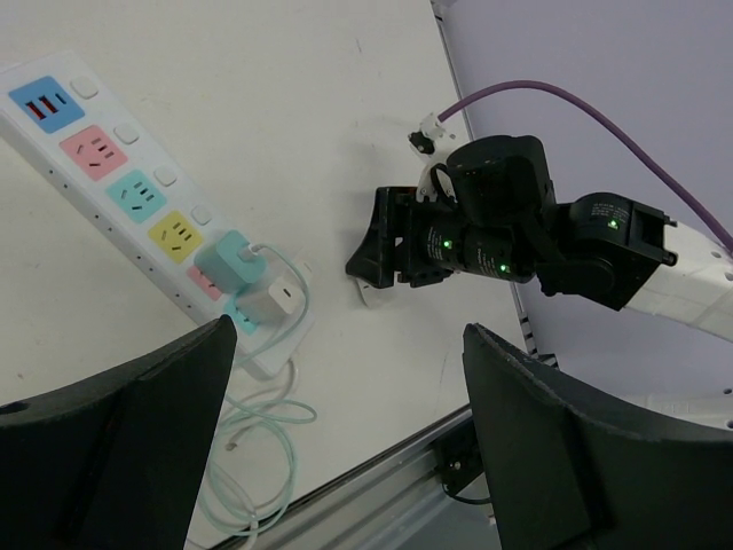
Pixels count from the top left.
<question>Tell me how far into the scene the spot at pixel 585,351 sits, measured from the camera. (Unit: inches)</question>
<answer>30.8</answer>
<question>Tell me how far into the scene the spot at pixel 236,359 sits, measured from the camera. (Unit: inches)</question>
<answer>15.6</answer>
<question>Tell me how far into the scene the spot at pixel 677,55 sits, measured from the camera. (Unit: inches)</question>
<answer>25.0</answer>
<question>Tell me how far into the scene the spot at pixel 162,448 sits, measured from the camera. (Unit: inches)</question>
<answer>3.9</answer>
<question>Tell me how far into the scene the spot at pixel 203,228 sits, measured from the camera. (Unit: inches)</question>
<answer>14.9</answer>
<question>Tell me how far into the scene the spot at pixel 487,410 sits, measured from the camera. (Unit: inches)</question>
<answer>4.8</answer>
